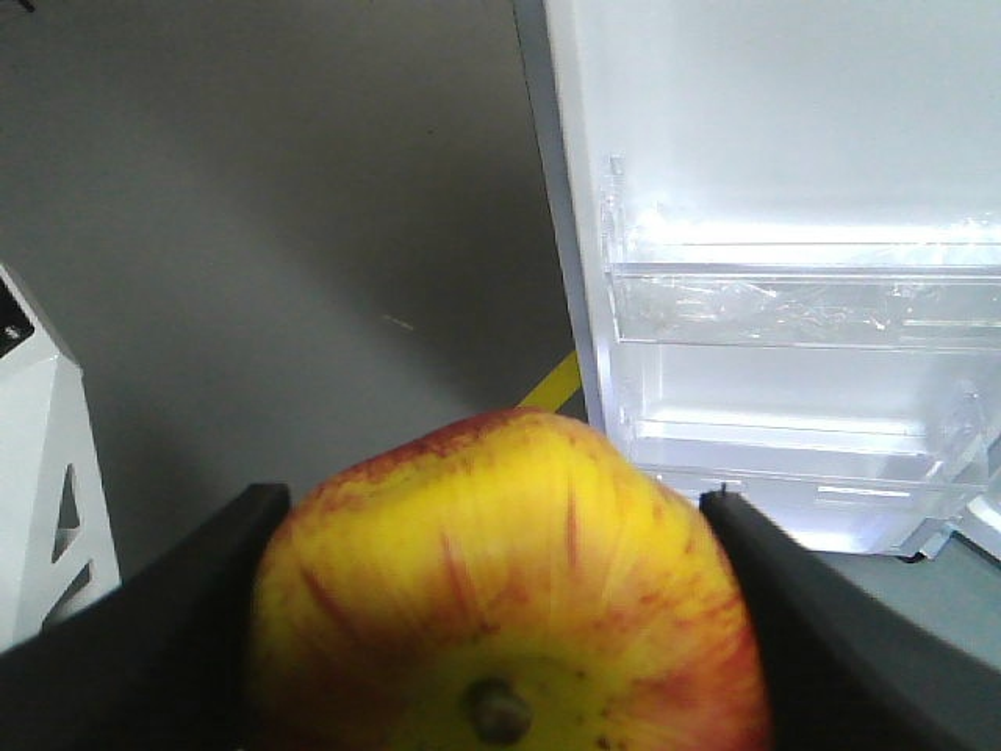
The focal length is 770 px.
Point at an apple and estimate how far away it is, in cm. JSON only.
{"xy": [491, 585], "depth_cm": 8.7}
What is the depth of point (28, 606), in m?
0.443
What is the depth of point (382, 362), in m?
1.406
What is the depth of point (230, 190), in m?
1.800
